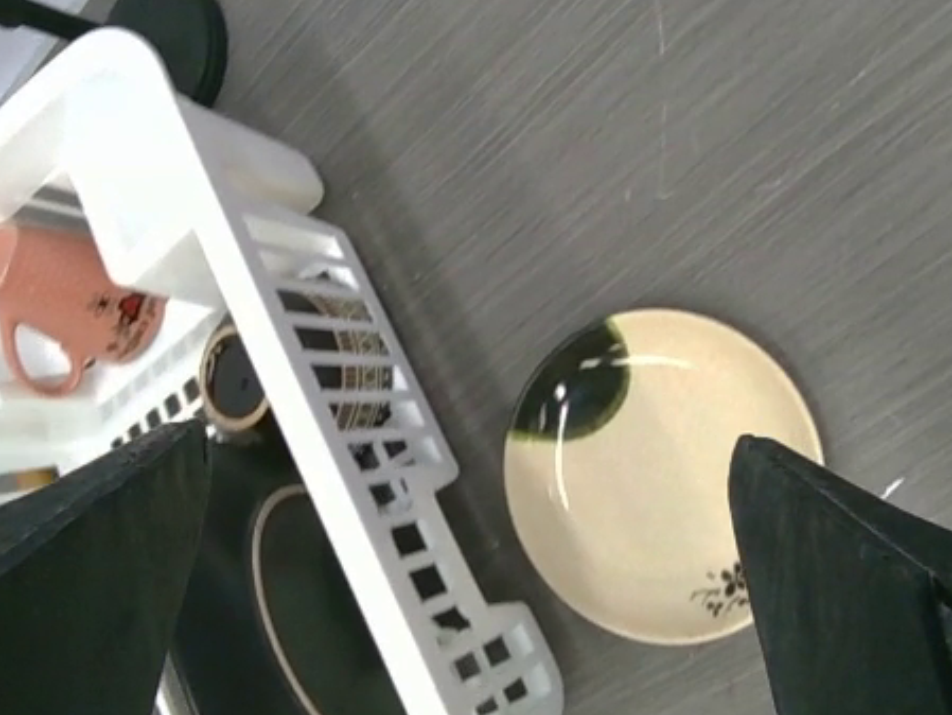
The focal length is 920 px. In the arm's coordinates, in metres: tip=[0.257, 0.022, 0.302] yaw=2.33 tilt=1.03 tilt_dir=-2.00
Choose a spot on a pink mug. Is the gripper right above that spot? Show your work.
Pink mug: pixel (41, 272)
Where the gripper would land: (823, 414)
Error right in the picture ~ -0.382 m
Error up in the picture ~ 0.071 m
Picture right, in the arm's axes = (cos(yaw), sin(yaw)) = (cos(2.33), sin(2.33)) = (-0.688, 0.725)
Picture up, in the arm's axes = (-sin(yaw), cos(yaw)) = (-0.725, -0.688)
Move = error right * picture right + error up * picture up = -0.382 * (-0.688, 0.725) + 0.071 * (-0.725, -0.688) = (0.211, -0.326) m
Target = tip + move = (0.257, 0.022) + (0.211, -0.326) = (0.468, -0.304) m
Distance to move = sqrt(0.211**2 + (-0.326)**2) = 0.388 m
Lined up (within 0.02 m)? 0.388 >= 0.02, so no
